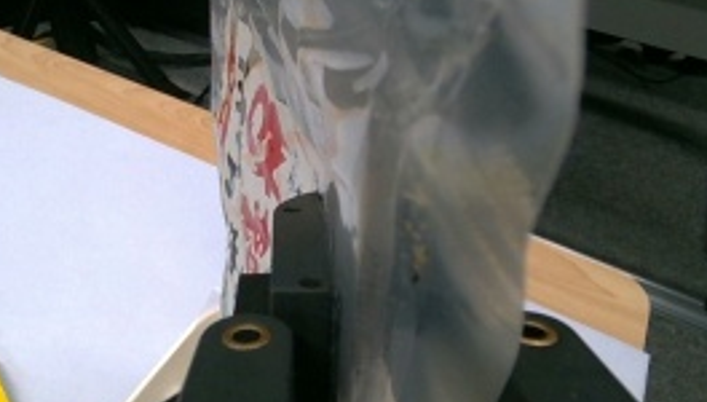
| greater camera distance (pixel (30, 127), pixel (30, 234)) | Pixel (30, 127) |
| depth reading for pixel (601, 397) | 6.4 centimetres |
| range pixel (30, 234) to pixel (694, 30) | 157.9 centimetres |
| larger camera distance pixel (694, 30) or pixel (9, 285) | Pixel (694, 30) |
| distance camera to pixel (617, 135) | 166.9 centimetres |
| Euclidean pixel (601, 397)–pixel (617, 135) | 176.1 centimetres |
